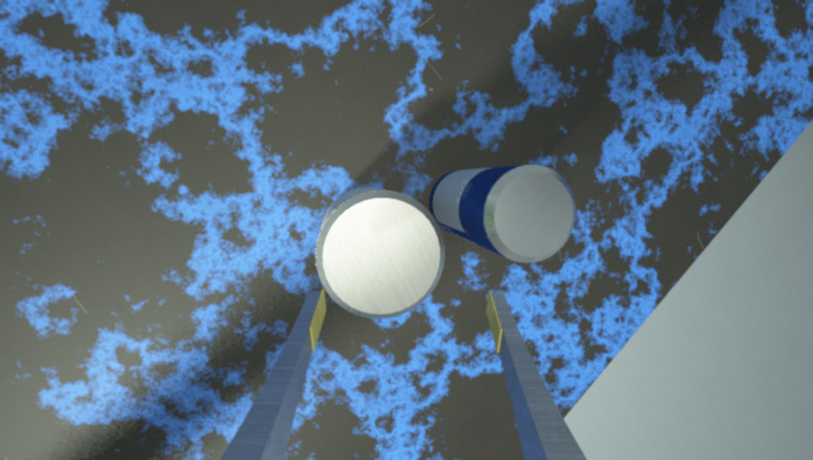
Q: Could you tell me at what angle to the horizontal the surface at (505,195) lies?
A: ~1°.
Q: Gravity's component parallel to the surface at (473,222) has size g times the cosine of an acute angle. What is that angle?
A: ~0°.
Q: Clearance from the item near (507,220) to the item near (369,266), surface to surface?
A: ~1.8cm.
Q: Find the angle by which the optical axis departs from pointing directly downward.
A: ~12°.
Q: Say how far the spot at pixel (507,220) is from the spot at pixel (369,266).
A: ~7.9cm.
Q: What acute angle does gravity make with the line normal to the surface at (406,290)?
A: ~0°.
